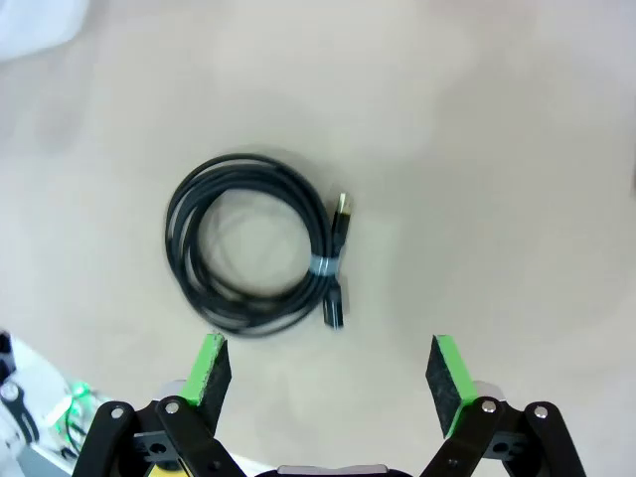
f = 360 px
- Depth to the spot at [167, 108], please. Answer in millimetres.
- About 242 mm from the camera.
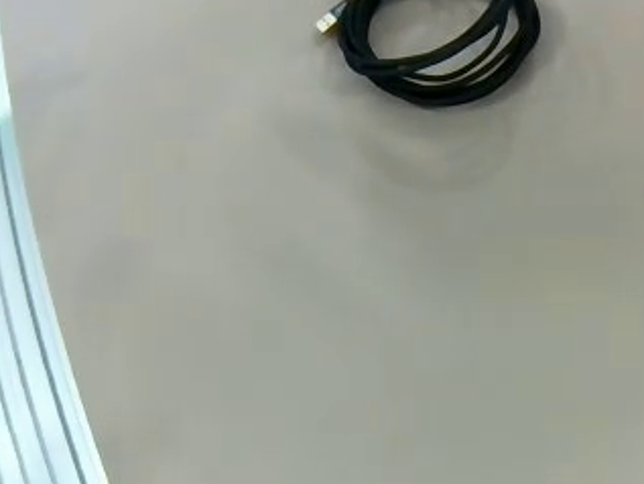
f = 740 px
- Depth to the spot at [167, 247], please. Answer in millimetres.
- About 464 mm from the camera.
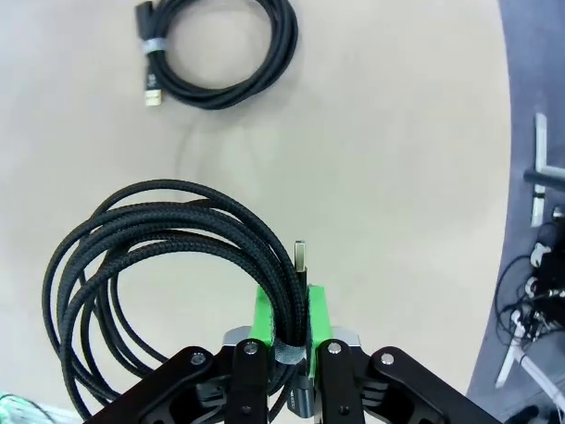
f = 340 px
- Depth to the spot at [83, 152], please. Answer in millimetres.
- About 261 mm from the camera.
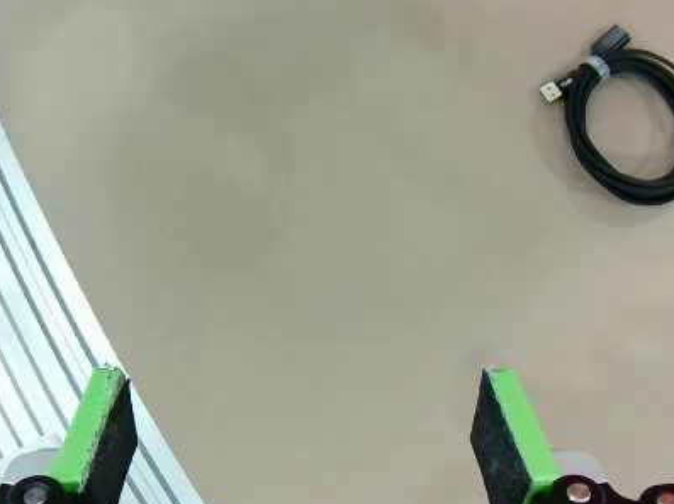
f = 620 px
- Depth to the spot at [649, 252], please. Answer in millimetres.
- About 423 mm from the camera.
